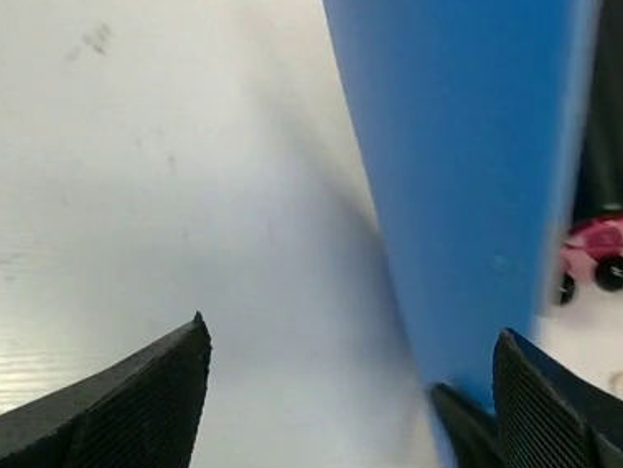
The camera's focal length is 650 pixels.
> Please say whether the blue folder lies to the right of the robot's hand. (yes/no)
yes
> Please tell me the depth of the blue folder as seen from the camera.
237 millimetres
